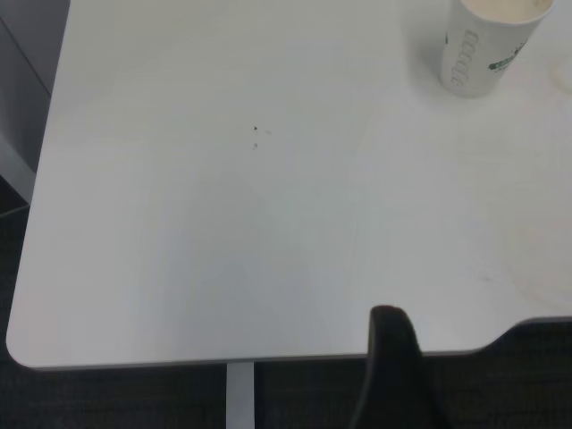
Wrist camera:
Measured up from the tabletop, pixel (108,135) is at 0.0 inches.
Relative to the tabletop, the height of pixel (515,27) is 4.6 inches.
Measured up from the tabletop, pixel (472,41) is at 3.5 inches.
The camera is 18.7 inches above the tabletop.
